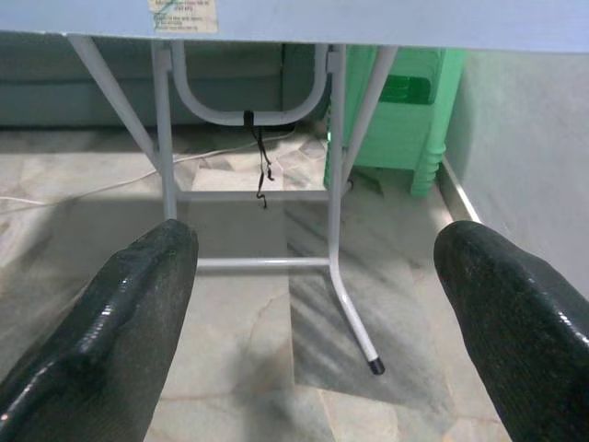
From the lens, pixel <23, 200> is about 45.4 inches away.
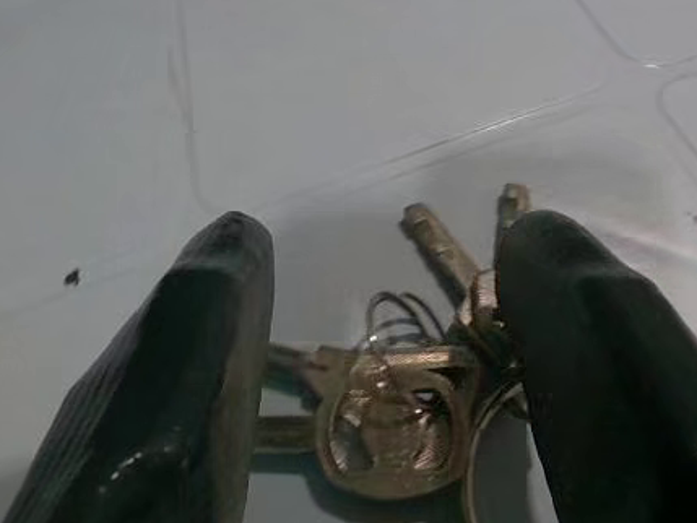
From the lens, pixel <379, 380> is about 4.4 inches away.
